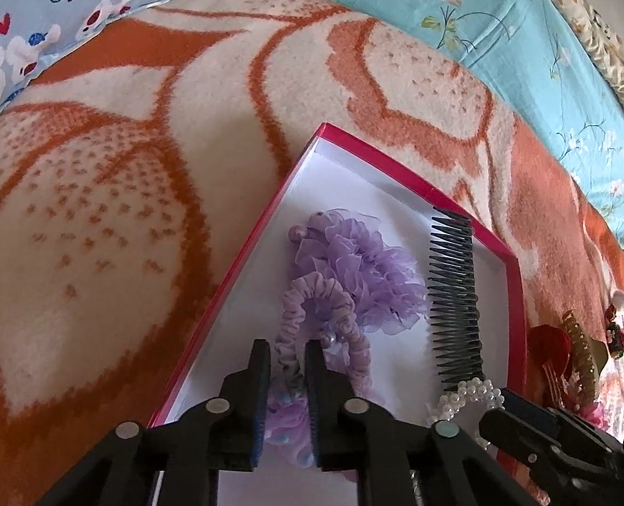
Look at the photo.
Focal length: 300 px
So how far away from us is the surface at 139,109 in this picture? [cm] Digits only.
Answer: 18.3
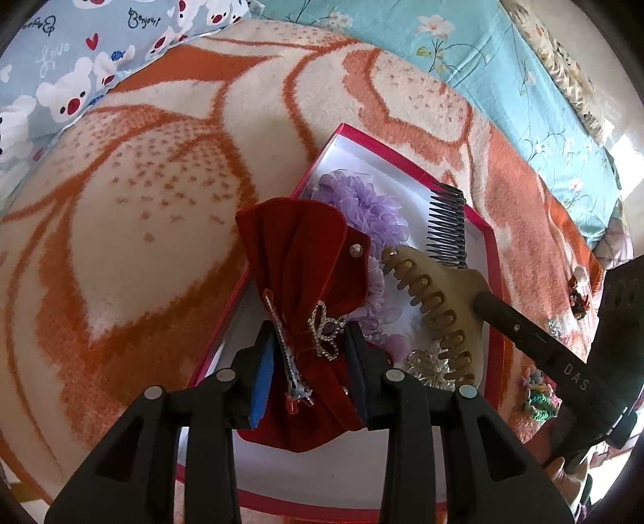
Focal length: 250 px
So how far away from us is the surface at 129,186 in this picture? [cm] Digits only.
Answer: 14.0
